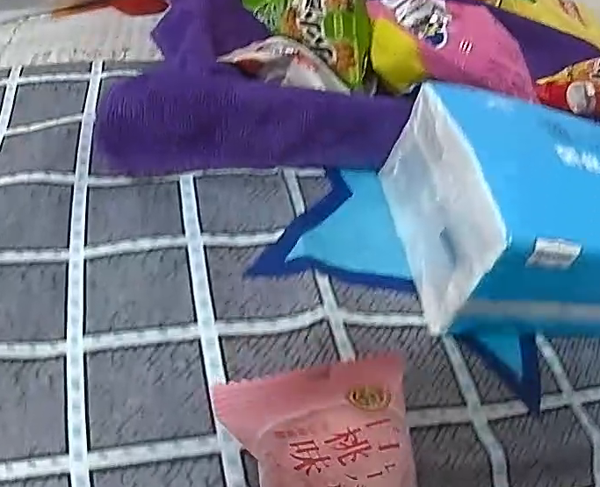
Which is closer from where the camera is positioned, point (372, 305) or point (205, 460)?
point (205, 460)

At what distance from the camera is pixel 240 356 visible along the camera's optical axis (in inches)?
6.40

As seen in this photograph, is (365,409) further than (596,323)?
No

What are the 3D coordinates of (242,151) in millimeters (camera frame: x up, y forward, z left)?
(38, 215, 23)

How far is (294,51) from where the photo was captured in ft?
0.781

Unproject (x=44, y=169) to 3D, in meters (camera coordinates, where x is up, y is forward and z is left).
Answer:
(0.036, 0.205, 0.103)

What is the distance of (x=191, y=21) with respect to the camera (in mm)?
252

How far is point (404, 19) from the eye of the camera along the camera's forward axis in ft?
0.845

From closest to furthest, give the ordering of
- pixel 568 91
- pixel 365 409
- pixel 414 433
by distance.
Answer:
1. pixel 365 409
2. pixel 414 433
3. pixel 568 91

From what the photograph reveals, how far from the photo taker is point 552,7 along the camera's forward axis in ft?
1.436

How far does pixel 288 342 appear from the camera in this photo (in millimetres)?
170

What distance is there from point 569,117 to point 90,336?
20.3cm

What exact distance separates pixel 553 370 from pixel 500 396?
1.16 inches

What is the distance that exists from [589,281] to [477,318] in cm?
4.2

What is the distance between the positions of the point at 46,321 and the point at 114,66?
0.157 metres

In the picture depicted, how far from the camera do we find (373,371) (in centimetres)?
14.1

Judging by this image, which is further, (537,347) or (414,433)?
(537,347)

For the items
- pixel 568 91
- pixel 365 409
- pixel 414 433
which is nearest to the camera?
pixel 365 409

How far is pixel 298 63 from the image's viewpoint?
9.27 inches

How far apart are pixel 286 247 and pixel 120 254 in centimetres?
6.0

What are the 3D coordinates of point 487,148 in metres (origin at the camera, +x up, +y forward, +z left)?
(0.034, 0.170, -0.060)

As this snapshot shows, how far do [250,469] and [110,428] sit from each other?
4.2cm

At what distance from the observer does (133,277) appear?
177 millimetres
